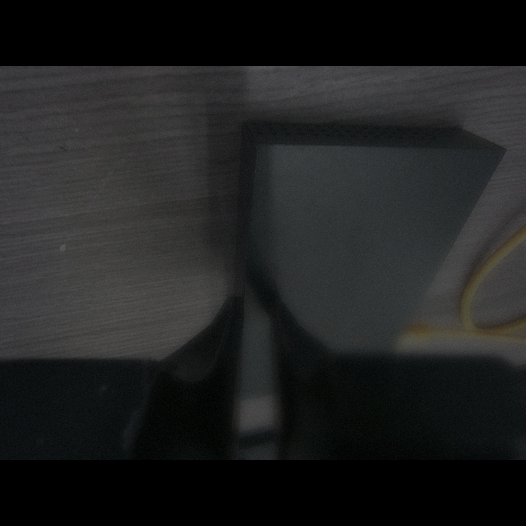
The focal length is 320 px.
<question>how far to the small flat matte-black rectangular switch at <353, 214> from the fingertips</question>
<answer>5.9cm</answer>
